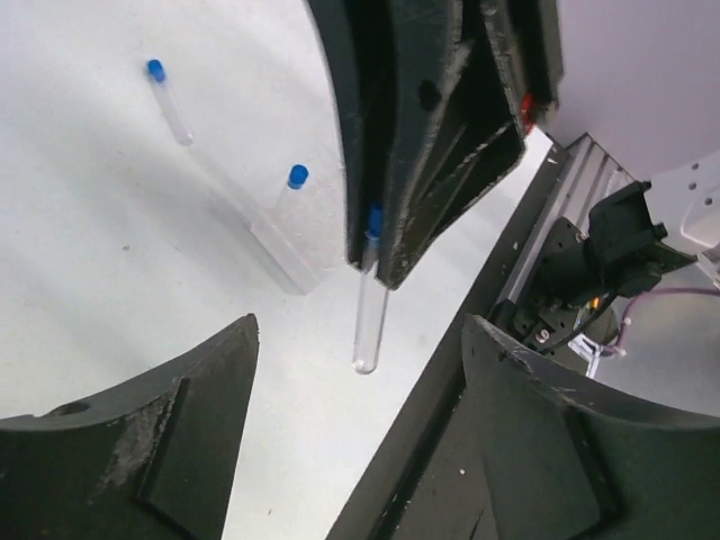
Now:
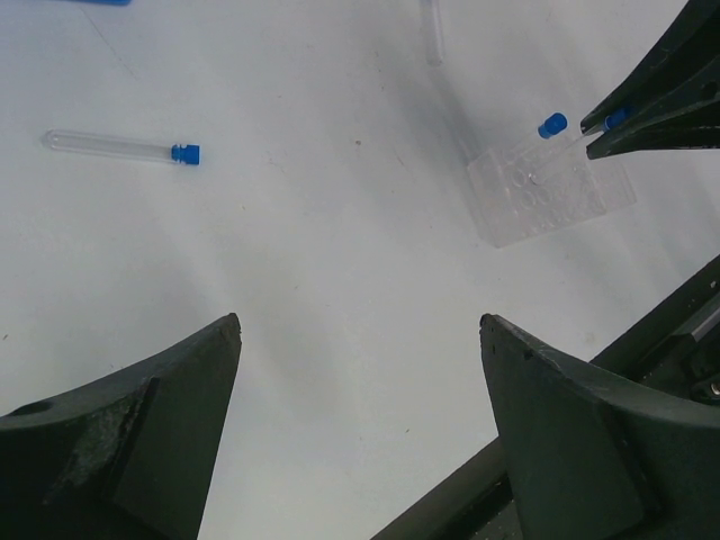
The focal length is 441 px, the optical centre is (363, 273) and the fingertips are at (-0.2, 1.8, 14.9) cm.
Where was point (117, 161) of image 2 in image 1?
out of view
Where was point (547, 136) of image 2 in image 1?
[297, 187]
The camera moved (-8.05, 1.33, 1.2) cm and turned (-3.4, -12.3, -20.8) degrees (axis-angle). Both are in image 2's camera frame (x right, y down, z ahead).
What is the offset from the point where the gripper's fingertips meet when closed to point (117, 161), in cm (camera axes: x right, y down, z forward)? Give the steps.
In image 1: out of view, so can't triangulate
Estimated depth ≈ 27.8 cm
Right of the camera ≈ -15.7 cm
Down from the camera ≈ -7.1 cm
Offset = (right, down, depth) - fingertips = (-15.7, -7.1, 27.8) - (-0.2, 1.8, 14.9) = (-15.5, -8.9, 12.9) cm
Between the fingers? no
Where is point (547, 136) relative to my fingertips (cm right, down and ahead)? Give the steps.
In image 1: (297, 187)
Lens distortion: small
With the camera's turn undone = (297, 187) rotated by (3.4, 12.3, 20.8) degrees = (430, 159)
Parallax in x = 430 - 547 = -117 px
Pixels from centre = 430 - 363 = 67 px
Depth = (focal length · move right - pixels from centre · move ahead) / parallax = (441 · (-8.05) - 67 · 1.2) / (-117) = (-3550.05 - 80.4) / (-117) = -3630.45 / (-117) = 31.0 cm
Right of the camera = (x - centre x) · depth / focal length = (547 - 363) · 31.0 / 441 = 12.9 cm
Down from the camera = (y - centre y) · depth / focal length = (136 - 273) · 31.0 / 441 = -9.6 cm
Offset = (right, down, depth) - fingertips = (12.9, -9.6, 31.0) - (-0.2, 1.8, 14.9) = (13.1, -11.4, 16.1) cm
Between the fingers? no
